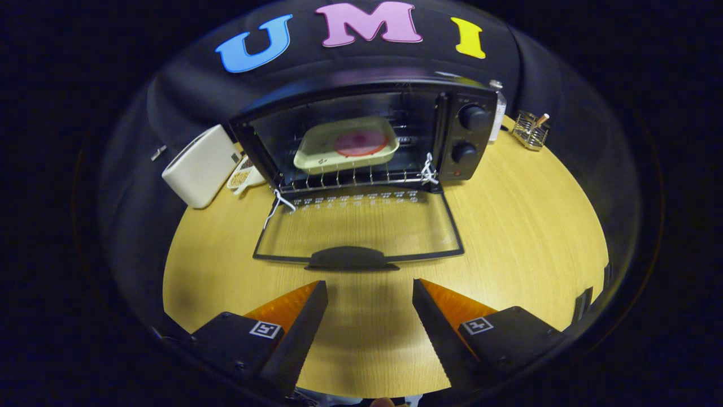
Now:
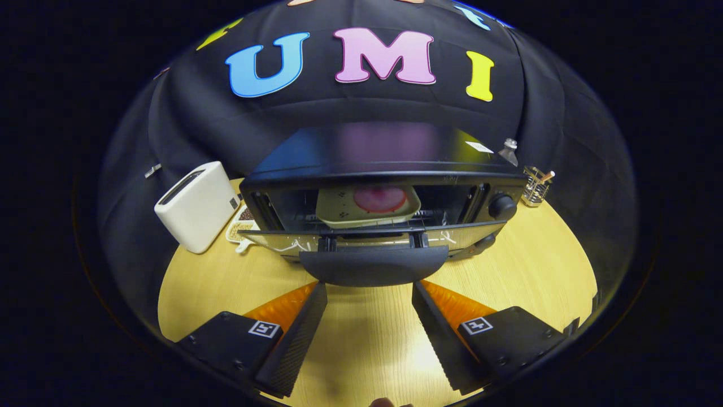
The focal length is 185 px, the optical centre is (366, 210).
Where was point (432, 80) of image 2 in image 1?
[419, 39]
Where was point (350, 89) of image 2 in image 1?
[338, 52]
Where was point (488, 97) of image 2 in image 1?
[480, 55]
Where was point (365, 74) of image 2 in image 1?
[351, 38]
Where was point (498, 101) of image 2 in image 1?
[492, 59]
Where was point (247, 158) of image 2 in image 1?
hidden
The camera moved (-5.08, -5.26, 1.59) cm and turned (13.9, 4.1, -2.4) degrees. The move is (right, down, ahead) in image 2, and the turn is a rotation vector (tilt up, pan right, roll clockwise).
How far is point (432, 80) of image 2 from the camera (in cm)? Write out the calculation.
In image 1: (419, 39)
Lens distortion: too large to triangulate
Depth ≈ 50.5 cm
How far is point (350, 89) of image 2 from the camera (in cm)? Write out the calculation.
In image 1: (338, 52)
Lens distortion: too large to triangulate
Depth ≈ 52.9 cm
